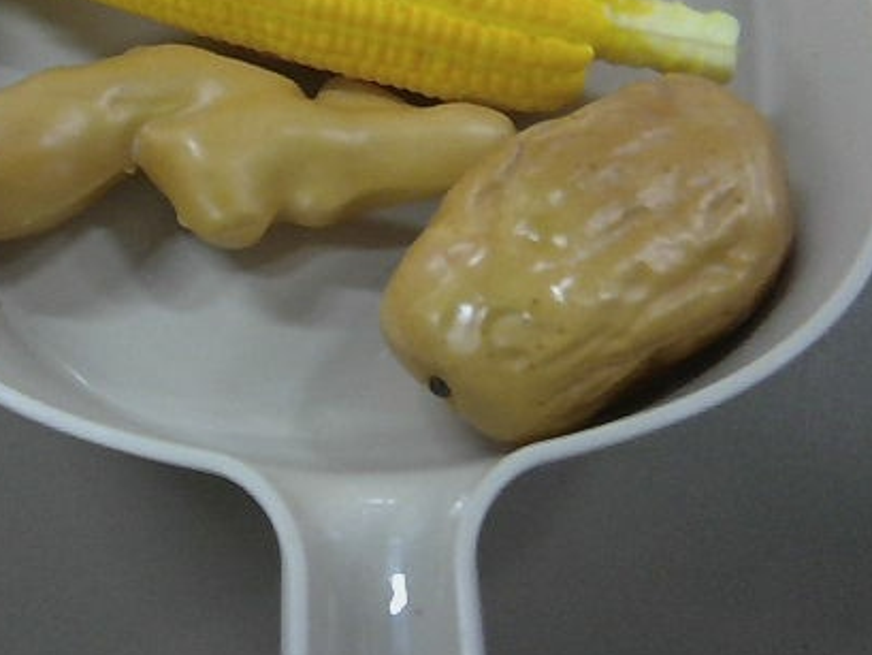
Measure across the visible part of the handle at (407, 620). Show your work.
Physical span ~ 3.0 cm
Edge pixels: (284, 625), (478, 618)
Apparent span = sqrt((478 - 284)**2 + (625 - 618)**2) = 194 px
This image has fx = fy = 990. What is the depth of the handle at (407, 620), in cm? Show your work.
Depth = focal length * physical span / apparent span = 990 * 3.0 / 194 = 15.3 cm
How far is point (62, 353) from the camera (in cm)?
23.1
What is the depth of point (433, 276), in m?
0.195
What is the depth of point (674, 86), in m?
0.210
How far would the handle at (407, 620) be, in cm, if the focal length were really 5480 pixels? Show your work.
Depth = focal length * physical span / apparent span = 5480 * 3.0 / 194 = 84.7 cm
